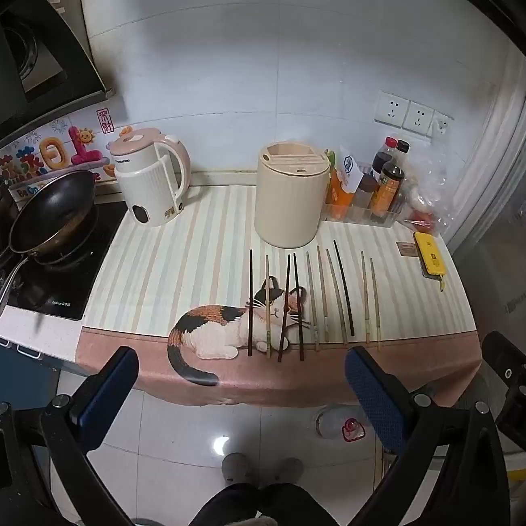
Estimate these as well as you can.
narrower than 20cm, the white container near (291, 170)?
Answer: Yep
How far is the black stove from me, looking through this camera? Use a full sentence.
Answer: Seen from the camera, the black stove lies at a depth of 45.4cm.
